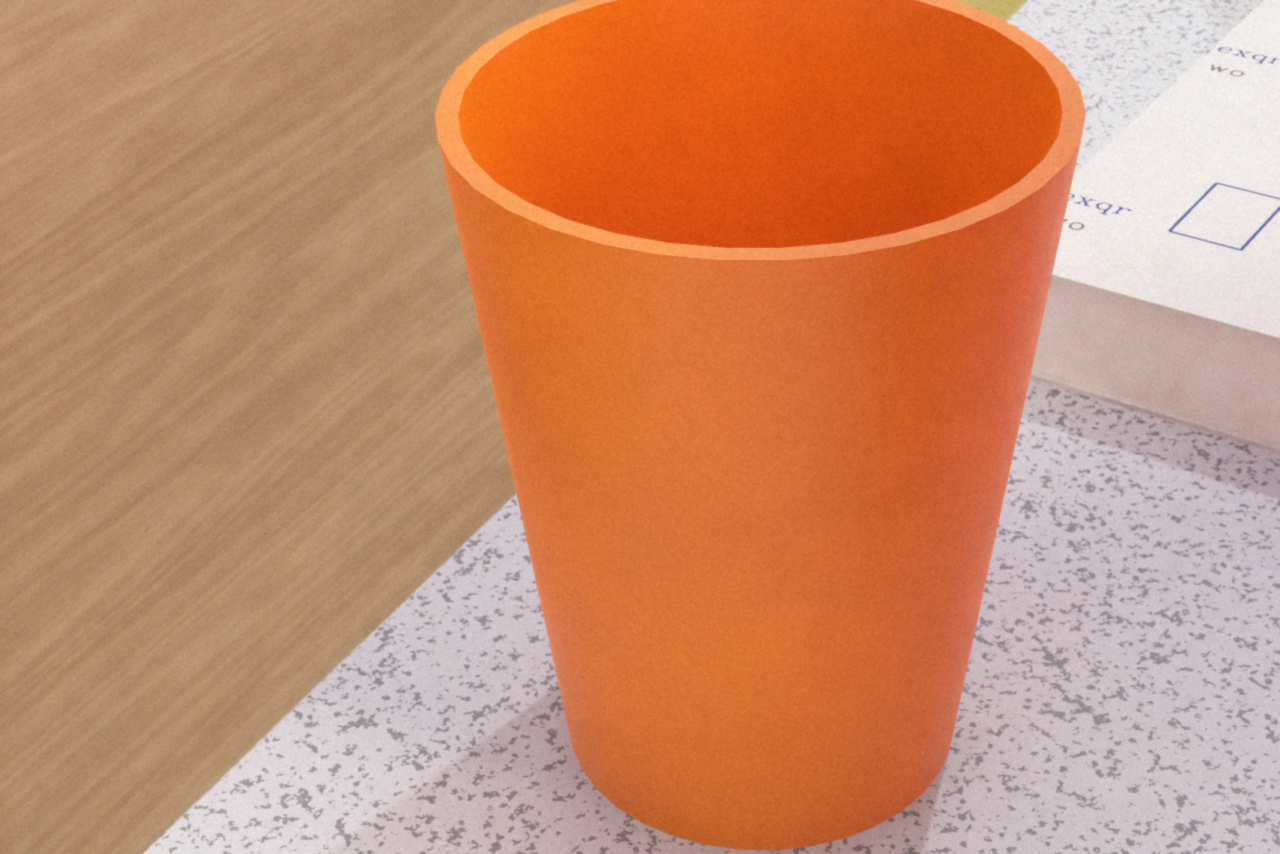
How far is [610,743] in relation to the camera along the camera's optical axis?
0.35 metres

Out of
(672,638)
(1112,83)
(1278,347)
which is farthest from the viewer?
(1112,83)

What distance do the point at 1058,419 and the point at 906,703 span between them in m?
0.12

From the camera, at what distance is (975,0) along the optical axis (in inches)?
93.54

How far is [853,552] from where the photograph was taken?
31.7cm

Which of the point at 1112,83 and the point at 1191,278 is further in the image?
the point at 1112,83

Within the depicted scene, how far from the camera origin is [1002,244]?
29.7 cm

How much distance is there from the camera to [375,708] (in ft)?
1.26

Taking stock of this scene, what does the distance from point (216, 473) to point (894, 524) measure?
0.45 m

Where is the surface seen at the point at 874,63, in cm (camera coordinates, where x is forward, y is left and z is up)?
(35.4, -3.4, 5.3)

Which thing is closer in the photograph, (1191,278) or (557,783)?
(557,783)

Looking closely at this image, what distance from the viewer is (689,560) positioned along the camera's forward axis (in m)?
0.32

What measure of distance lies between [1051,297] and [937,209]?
0.326 feet

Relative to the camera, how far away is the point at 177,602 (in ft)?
2.42

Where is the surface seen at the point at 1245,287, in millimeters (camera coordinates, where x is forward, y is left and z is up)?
(438, -110, 25)

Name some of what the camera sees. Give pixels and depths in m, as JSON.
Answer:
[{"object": "cup", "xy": [760, 395], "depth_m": 0.298}]

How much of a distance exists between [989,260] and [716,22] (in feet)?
0.25

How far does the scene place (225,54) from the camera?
27.22 inches
